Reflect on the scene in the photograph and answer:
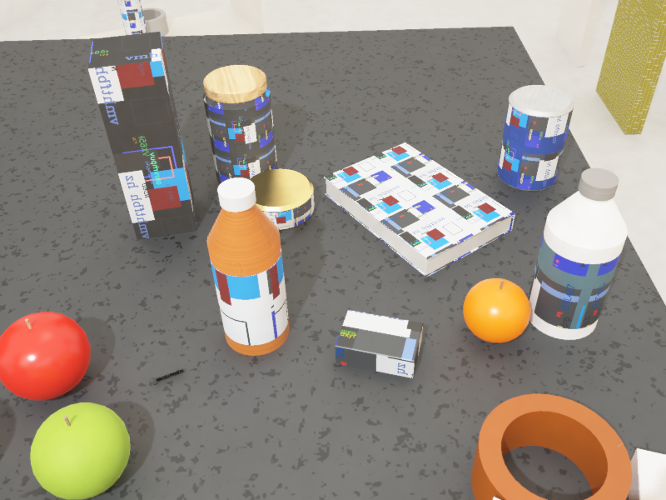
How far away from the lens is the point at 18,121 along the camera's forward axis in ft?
3.22

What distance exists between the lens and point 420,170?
81.0 centimetres

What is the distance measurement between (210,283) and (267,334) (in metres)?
0.12

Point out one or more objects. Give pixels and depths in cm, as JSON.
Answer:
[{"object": "box", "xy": [379, 343], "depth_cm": 60.1}, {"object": "book", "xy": [419, 207], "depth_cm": 75.3}, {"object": "jar", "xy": [240, 122], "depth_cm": 75.6}, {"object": "can", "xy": [284, 197], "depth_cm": 76.0}]

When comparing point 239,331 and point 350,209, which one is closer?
point 239,331

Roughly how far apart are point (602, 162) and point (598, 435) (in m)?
1.84

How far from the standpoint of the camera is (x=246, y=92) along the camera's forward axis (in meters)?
0.74

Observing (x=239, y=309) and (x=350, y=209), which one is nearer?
(x=239, y=309)

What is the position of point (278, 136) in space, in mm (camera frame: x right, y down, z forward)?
(-77, -161, 930)

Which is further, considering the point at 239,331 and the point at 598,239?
the point at 239,331

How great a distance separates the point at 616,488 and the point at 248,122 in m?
0.53

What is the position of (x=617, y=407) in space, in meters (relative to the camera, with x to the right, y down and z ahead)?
(0.247, 0.136, 0.572)

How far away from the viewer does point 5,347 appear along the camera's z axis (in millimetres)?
554

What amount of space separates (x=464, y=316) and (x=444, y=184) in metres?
0.22

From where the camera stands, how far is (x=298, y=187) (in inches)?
30.47

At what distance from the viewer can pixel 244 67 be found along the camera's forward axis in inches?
30.84

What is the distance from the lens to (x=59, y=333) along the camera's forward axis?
56.5 centimetres

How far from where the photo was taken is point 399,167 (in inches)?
32.11
